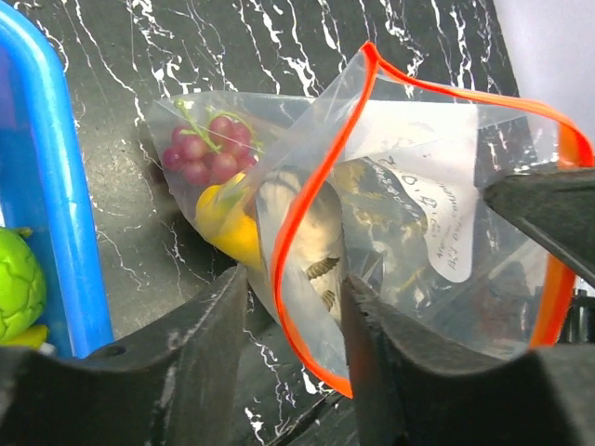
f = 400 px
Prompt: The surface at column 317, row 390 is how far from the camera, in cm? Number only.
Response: 40.2

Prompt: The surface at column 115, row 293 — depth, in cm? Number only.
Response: 30.7

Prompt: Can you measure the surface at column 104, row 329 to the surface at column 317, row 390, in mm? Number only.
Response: 267

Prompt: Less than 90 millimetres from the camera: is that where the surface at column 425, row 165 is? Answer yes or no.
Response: No.

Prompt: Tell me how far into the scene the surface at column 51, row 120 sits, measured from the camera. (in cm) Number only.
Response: 18.2

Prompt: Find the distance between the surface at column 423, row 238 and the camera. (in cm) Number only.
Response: 17.6

